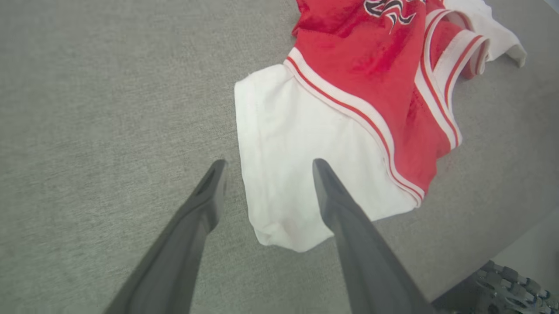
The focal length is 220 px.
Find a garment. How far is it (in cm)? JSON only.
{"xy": [348, 106], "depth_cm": 17.2}
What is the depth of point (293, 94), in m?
0.179
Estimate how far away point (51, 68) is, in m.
0.168
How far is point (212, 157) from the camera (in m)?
0.159
